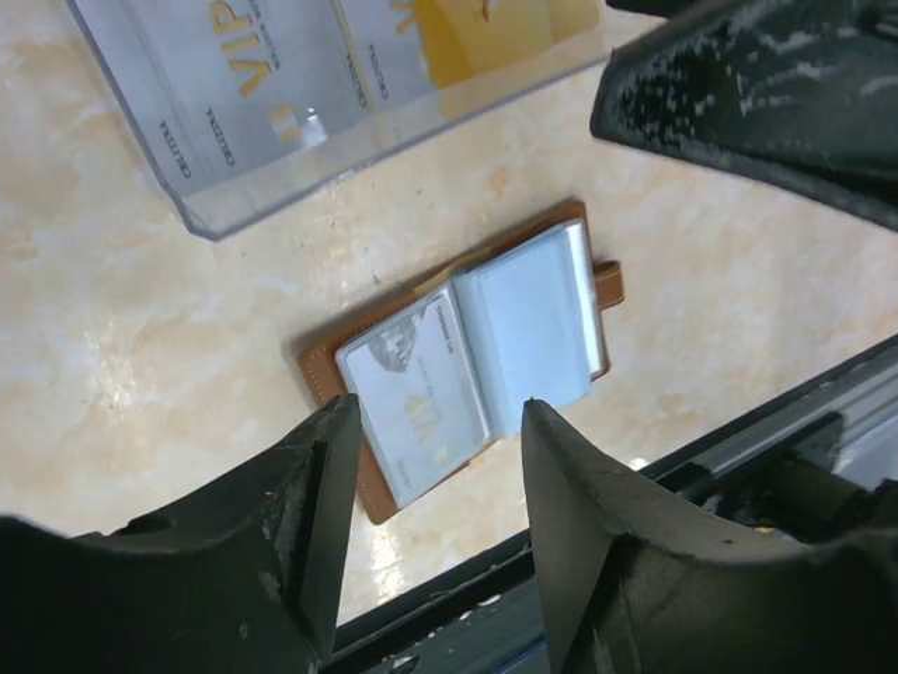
gap fingertips the card holder at (320, 344) (cm) = 10.7
the wallet at (503, 267) left or right of hand = right
the whitish VIP credit card at (403, 364) forward offset from the jaw tips along the tool axis (cm) = 7.9
left/right shift for the whitish VIP credit card at (403, 364) (cm; positive means right) = -1.5
remaining stroke from the jaw tips to the wallet at (503, 267) (cm) = 11.9
